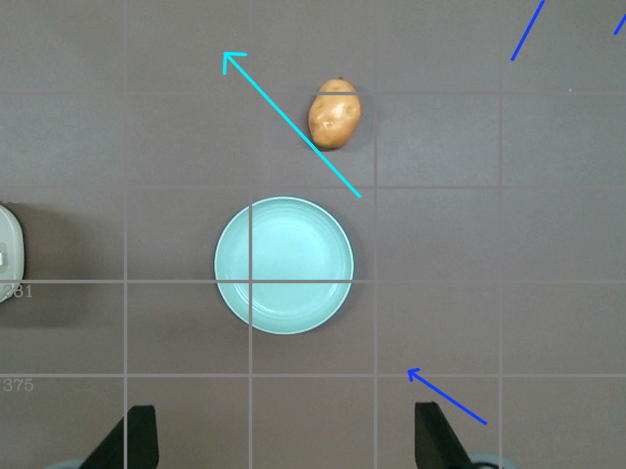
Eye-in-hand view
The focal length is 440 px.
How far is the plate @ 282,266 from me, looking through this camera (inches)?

about 25.1 in

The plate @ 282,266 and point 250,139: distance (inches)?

about 7.4 in

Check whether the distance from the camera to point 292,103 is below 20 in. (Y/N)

N

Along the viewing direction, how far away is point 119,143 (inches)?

about 25.2 in

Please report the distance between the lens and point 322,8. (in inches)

about 24.4 in

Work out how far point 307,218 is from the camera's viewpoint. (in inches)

about 24.7 in

